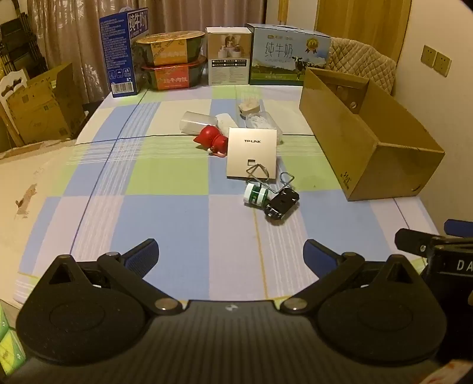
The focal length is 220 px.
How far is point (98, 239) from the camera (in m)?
0.289
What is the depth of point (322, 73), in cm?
48.6
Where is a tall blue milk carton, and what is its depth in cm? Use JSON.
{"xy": [122, 28], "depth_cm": 43.8}
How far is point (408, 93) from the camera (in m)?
0.722
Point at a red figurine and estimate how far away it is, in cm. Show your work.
Position in the image: (209, 138)
Endpoints: (209, 148), (220, 132)
Span in pixels = sqrt((220 - 209)**2 + (148 - 132)**2) = 19 px
Physical span ~ 3.8 cm
Depth = focal length * physical span / span in pixels = 220 * 3.8 / 19 = 44.0 cm
